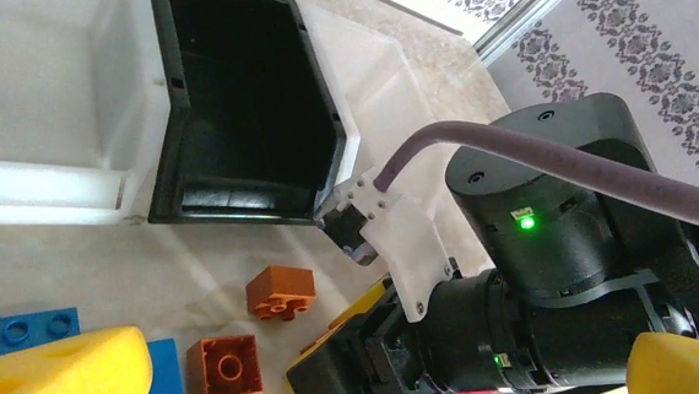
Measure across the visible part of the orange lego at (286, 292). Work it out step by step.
Physical size ≈ 4.3 cm
Endpoints: (247, 292), (314, 292)
Size in pixels = 314 − 247 = 67 px
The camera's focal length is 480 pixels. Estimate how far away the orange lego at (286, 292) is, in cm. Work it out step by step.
Depth = focal length × physical size ÷ size in pixels = 480 × 4.3 ÷ 67 = 30.8 cm
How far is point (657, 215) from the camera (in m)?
0.16
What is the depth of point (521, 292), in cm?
19.3
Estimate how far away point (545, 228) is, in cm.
16.7
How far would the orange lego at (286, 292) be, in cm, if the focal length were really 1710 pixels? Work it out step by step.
Depth = focal length × physical size ÷ size in pixels = 1710 × 4.3 ÷ 67 = 109.7 cm
